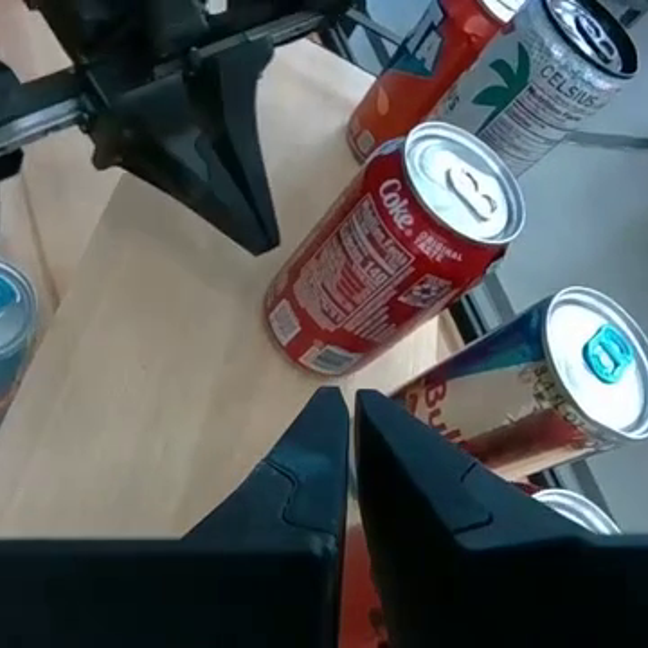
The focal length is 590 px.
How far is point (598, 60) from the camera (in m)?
0.235
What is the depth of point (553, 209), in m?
2.303
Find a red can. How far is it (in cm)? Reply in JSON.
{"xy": [423, 222], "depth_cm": 19.8}
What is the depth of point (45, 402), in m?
0.234
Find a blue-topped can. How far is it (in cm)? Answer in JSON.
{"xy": [548, 395], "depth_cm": 17.3}
